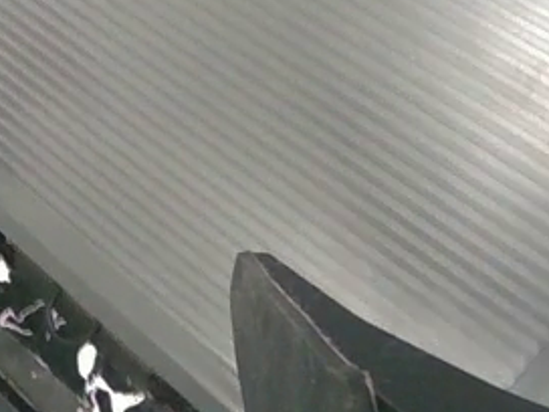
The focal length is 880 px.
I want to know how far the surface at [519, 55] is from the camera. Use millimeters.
The camera is 254 millimeters from the surface at [519, 55].
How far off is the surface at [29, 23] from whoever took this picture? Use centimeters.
The depth is 30.0 centimeters.
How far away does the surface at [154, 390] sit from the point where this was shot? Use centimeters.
The depth is 40.8 centimeters.
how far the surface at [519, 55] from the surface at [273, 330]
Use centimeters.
Close to 16.0 centimeters.
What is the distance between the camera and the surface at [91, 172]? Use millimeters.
Somewhere near 293 millimeters.
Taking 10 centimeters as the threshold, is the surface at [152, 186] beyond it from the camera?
Yes
